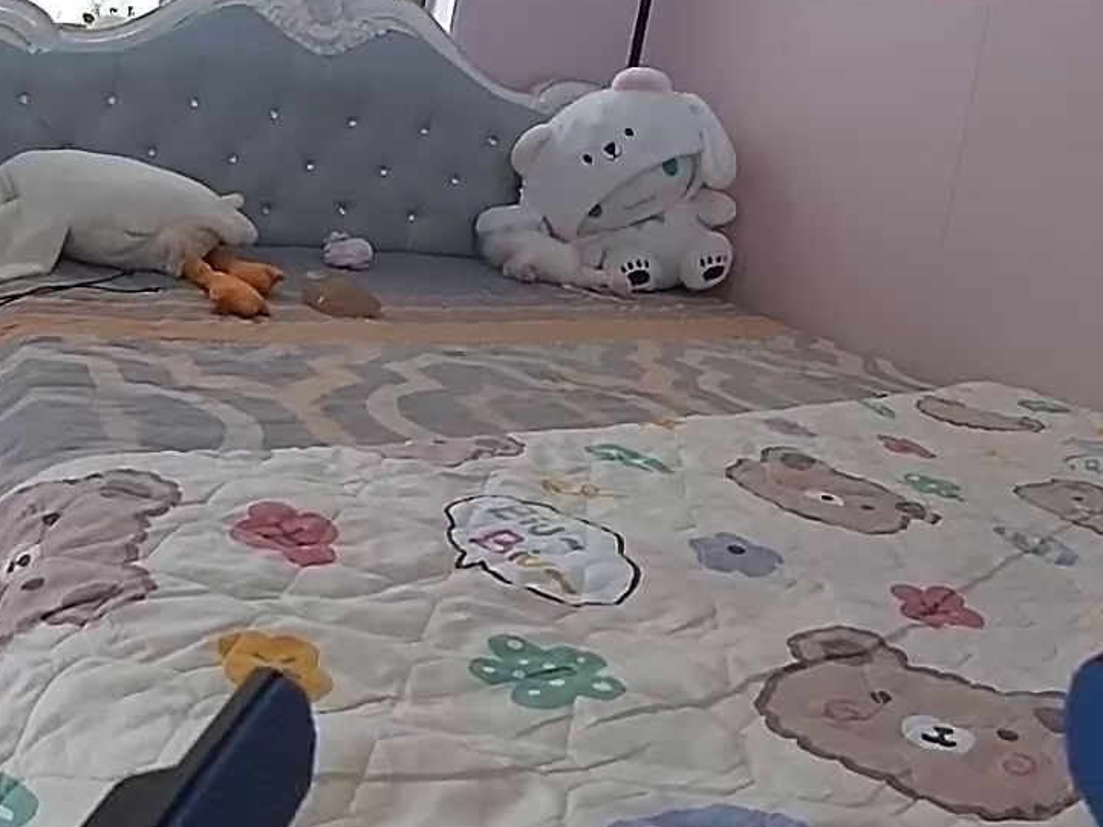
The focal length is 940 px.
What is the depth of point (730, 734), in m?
0.528
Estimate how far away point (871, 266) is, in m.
2.240
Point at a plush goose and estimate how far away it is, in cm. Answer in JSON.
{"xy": [91, 225], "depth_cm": 149.2}
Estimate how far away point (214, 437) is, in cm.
85.8
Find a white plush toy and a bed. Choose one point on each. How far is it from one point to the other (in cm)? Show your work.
White plush toy: at (612, 194), depth ≈ 236.6 cm
Bed: at (626, 746), depth ≈ 49.8 cm
Difference in the image plane ≈ 75.6 cm
Depth difference = 236.6 - 49.8 = 186.8 cm
Straight-line distance = sqrt(difference in the image plane^2 + depth difference^2) = sqrt(75.6^2 + 186.8^2) = 201.5 cm
